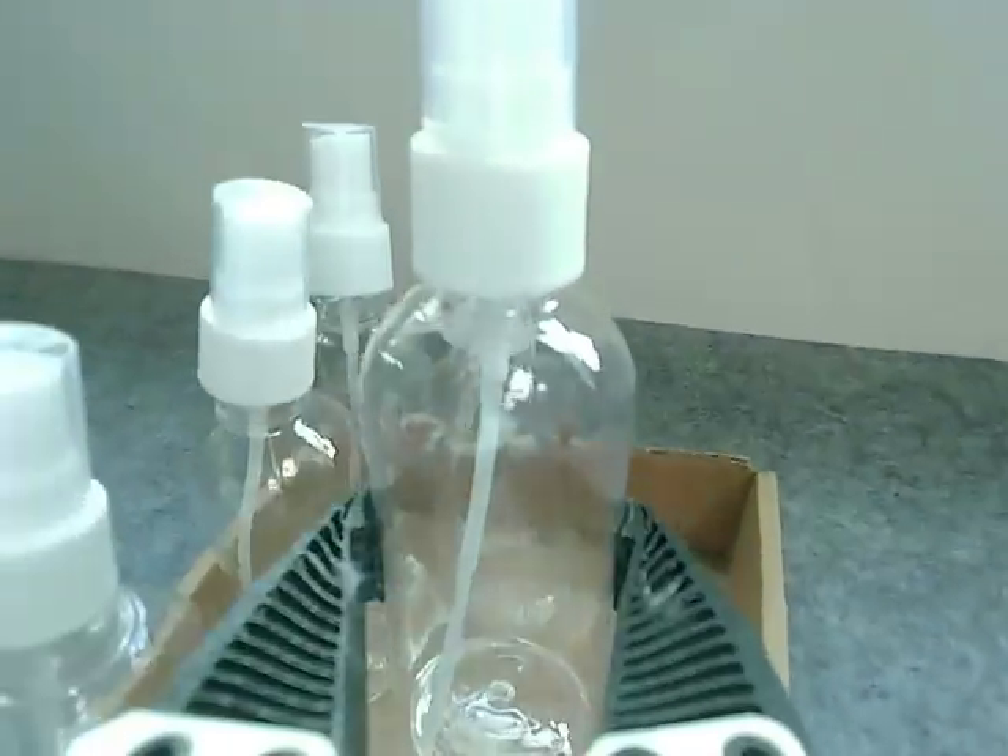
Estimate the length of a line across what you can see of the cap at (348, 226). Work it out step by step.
Physical size ≈ 4.0 cm
Edge pixels: (346, 125), (351, 295)
Size in pixels = √((351 - 346)² + (295 - 125)²) = 170 px
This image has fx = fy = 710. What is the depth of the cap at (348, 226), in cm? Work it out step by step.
Distance = focal length · physical size / size in pixels = 710 · 4.0 / 170 = 16.7 cm
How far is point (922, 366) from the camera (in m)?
0.33
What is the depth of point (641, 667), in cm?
8.7
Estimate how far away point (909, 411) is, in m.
0.30
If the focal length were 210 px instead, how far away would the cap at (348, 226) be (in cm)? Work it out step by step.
Distance = focal length · physical size / size in pixels = 210 · 4.0 / 170 = 4.9 cm
